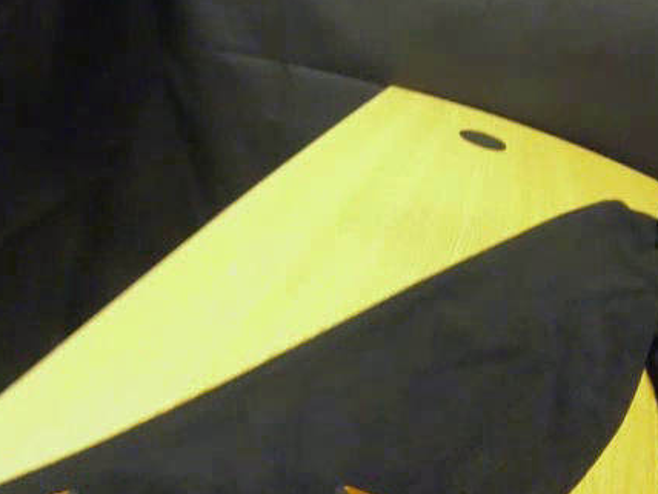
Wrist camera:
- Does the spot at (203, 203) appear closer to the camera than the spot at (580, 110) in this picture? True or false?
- false
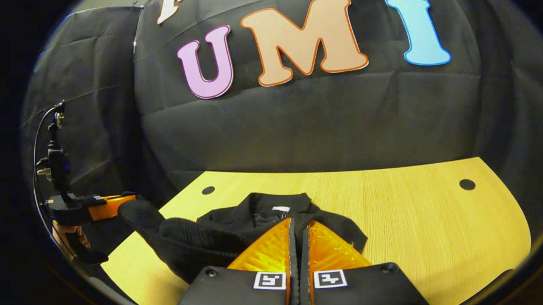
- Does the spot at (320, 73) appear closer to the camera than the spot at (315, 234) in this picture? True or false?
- false
